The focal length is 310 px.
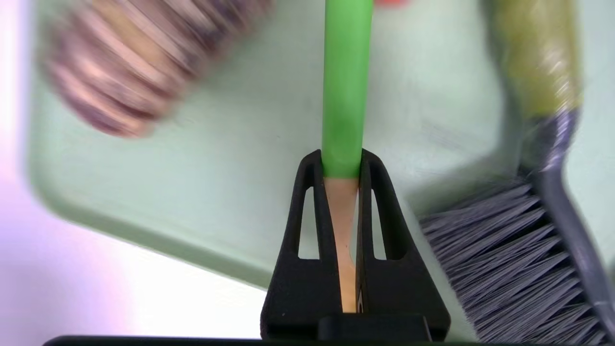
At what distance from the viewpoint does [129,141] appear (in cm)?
19.9

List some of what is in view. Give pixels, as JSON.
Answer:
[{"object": "knob toy", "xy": [392, 3]}]

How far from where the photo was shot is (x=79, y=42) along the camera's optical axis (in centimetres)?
14.4

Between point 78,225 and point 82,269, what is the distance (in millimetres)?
38

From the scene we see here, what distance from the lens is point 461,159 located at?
0.607 feet

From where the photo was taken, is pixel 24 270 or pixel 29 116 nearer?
pixel 29 116

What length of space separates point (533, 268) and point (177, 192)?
21.2cm

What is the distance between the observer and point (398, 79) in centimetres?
17.5

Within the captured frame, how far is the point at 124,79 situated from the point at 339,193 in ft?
0.379

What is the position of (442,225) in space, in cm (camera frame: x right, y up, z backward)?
(7.2, -2.7, -16.9)

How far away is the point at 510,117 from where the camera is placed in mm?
175

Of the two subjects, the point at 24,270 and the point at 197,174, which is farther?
the point at 24,270

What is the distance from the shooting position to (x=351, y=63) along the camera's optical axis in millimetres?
105

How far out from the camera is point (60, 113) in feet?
0.647

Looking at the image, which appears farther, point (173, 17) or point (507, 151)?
point (507, 151)

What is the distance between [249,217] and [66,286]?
0.538 feet

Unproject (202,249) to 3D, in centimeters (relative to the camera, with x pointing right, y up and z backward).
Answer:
(-7.5, -5.2, -21.8)

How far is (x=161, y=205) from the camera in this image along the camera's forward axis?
0.211 meters
